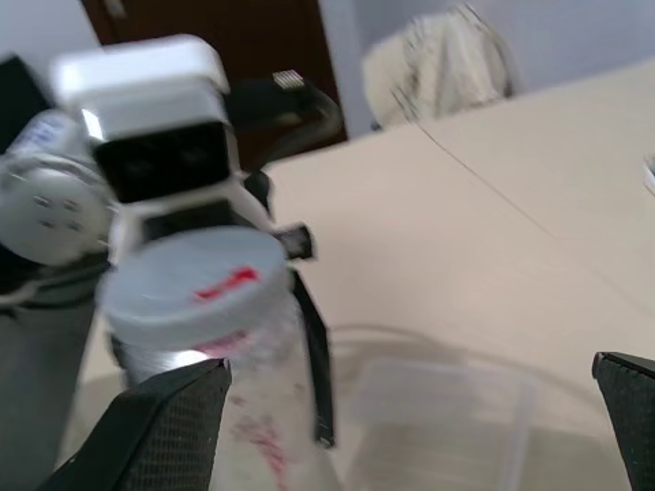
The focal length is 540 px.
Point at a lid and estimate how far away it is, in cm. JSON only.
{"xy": [197, 287], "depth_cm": 13.4}
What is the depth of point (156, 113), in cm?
14.9
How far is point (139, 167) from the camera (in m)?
0.163
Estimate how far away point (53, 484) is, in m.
0.061
